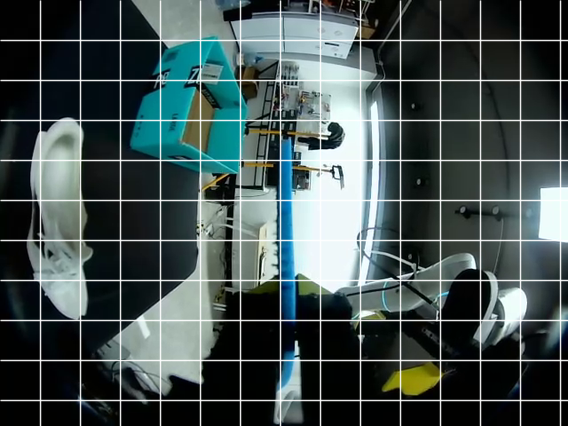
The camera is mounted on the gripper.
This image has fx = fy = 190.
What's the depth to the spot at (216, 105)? 2 feet or so.
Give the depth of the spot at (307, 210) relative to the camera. Its depth is about 10 feet.
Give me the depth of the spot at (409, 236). The camera is 10 feet from the spot at (409, 236).
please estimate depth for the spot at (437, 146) Its depth is about 7 feet.
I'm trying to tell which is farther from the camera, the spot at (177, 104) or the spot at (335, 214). I think the spot at (335, 214).
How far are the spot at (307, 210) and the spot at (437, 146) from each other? roughly 9 feet
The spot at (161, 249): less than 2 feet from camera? Yes
